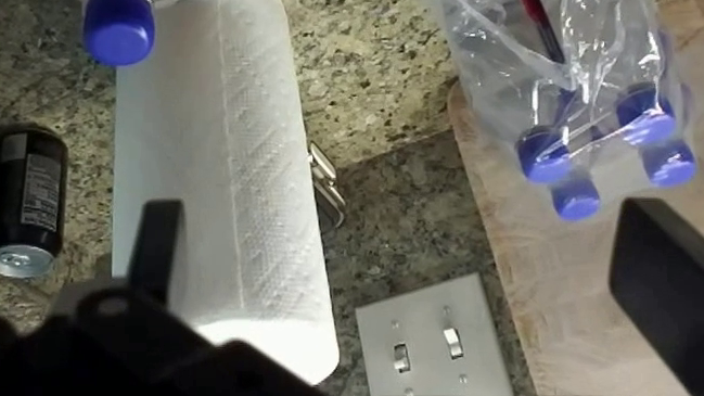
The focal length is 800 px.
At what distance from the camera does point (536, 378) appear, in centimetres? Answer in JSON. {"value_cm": 60.9}
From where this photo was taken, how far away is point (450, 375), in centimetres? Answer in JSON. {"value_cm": 66.7}
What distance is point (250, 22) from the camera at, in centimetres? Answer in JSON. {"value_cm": 53.9}
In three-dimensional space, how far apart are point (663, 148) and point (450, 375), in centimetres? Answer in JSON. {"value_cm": 25.2}
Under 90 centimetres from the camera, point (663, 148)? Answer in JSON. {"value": true}
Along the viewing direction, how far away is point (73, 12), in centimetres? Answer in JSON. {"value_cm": 57.4}
